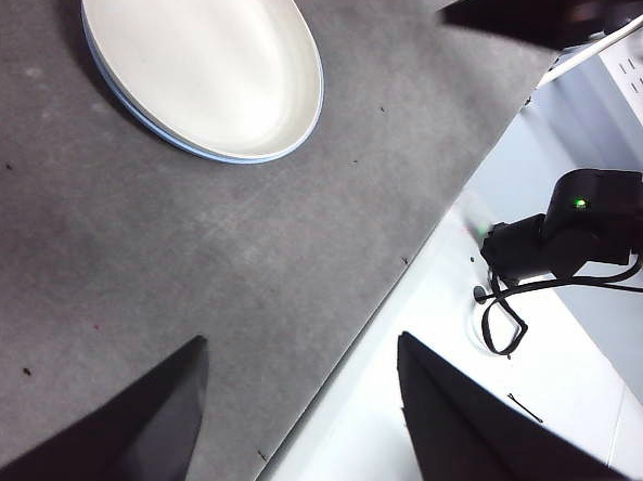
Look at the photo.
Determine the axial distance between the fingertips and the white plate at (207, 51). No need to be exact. About 13 inches, forward only.
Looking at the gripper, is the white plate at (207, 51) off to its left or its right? Should be left.
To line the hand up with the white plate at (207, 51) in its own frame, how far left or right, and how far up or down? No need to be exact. The gripper should go 3 inches to the left and 3 inches up.
